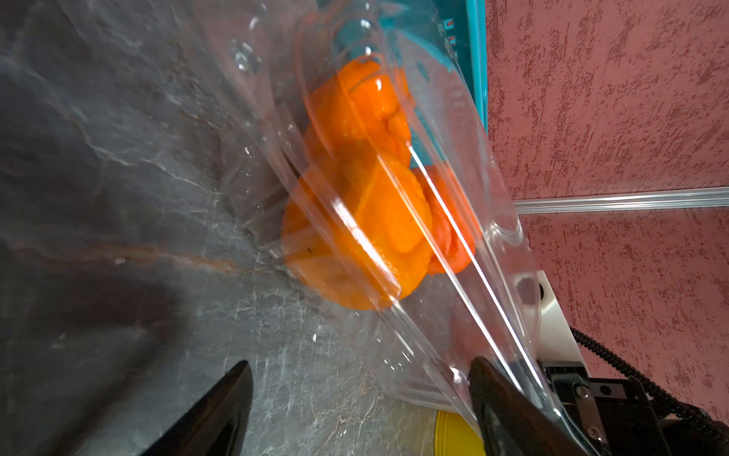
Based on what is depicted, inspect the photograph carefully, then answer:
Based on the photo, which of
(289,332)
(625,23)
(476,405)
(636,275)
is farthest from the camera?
(636,275)

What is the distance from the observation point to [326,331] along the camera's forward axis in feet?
0.63

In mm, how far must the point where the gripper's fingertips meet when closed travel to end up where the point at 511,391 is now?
49

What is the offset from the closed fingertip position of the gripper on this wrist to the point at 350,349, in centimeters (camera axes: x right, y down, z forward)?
(-1.0, 5.1, 12.8)

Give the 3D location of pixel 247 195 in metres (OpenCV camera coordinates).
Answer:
(-0.059, -0.015, 0.132)

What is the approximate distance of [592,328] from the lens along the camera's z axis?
64.3cm

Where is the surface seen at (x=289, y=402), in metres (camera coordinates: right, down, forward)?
(-0.044, 0.101, 0.156)

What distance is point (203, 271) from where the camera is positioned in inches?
4.37

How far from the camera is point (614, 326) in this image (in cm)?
62.8

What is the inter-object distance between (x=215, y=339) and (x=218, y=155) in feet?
0.26

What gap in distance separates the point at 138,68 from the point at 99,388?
0.335 ft

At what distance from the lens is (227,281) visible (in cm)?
12.1

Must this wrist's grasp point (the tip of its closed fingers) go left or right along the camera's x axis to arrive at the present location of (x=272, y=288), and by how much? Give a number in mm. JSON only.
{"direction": "left", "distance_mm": 51}

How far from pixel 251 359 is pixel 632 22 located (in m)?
0.70

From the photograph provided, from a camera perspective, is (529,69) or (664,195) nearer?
(529,69)

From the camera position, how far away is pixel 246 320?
130 millimetres

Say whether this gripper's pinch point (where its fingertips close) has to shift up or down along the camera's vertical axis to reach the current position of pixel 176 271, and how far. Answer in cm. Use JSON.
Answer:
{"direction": "up", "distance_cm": 3.3}

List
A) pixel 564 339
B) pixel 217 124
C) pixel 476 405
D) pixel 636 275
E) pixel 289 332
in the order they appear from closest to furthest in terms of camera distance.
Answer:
pixel 476 405 → pixel 217 124 → pixel 289 332 → pixel 564 339 → pixel 636 275

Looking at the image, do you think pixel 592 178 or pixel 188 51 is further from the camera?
pixel 592 178

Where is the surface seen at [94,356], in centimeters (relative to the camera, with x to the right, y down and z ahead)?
(-8.4, 3.9, 8.0)

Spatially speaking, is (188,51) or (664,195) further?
(664,195)

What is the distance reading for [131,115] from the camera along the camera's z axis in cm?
9.0

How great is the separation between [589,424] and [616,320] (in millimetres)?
682

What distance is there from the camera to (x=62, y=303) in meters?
0.07

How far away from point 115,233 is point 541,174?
2.963 feet

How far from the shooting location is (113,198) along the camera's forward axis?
0.09 m

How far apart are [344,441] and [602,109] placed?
74.8 centimetres
